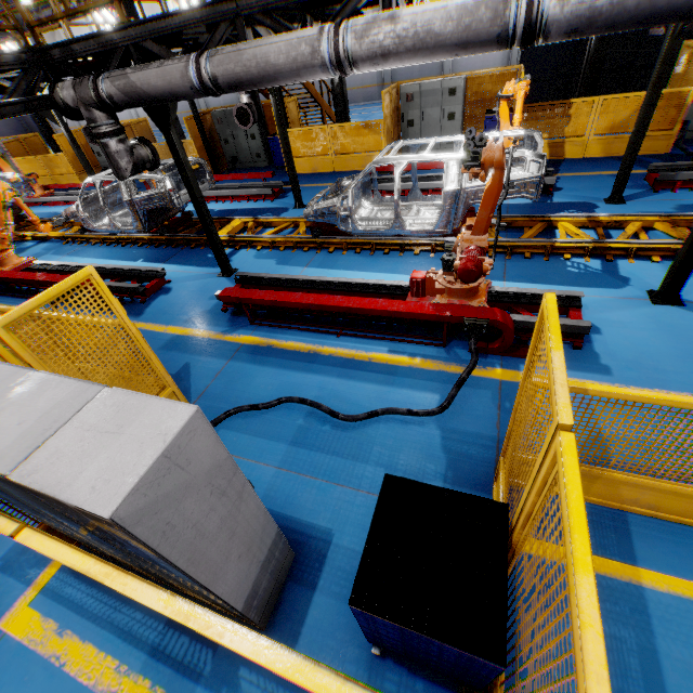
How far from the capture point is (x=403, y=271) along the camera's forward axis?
6867 mm

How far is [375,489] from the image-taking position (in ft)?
11.9

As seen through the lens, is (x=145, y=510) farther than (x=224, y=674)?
No

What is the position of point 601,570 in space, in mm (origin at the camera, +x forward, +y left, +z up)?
(2852, -2099, -1840)

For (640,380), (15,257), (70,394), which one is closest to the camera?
(70,394)

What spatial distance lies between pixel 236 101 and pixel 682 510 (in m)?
35.2

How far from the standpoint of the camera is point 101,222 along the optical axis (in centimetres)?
1056

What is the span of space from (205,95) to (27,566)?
6173 mm

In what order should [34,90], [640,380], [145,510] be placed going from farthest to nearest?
[34,90]
[640,380]
[145,510]

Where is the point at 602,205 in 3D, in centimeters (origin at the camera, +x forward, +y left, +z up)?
(780, -576, 318)

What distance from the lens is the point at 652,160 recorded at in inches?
368

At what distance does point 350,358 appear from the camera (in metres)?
5.18

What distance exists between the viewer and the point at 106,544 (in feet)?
7.55

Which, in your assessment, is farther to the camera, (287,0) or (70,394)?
(287,0)

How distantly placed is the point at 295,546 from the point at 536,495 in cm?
249

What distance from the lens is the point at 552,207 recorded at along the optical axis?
26.5 ft

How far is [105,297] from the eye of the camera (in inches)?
141

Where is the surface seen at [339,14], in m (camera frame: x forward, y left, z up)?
(4.24, 0.09, 4.06)

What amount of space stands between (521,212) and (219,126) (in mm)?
13113

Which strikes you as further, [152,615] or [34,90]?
[34,90]

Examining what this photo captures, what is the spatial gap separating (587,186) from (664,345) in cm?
606

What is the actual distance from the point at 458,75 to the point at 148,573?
49.1 ft

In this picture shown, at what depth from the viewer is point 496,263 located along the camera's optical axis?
6.59 meters
